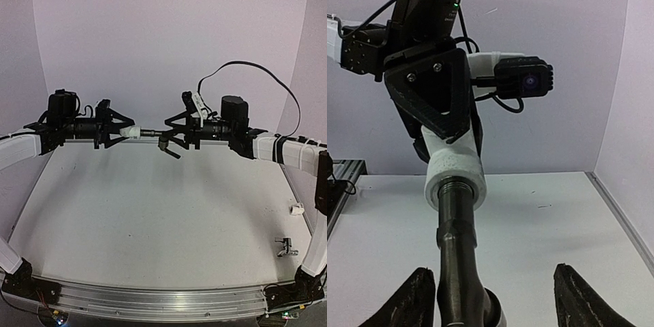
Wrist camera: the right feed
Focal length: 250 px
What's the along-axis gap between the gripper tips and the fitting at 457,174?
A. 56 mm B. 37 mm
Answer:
A
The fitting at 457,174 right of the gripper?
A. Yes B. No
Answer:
B
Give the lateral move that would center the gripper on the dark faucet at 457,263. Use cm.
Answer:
left: 1.7 cm
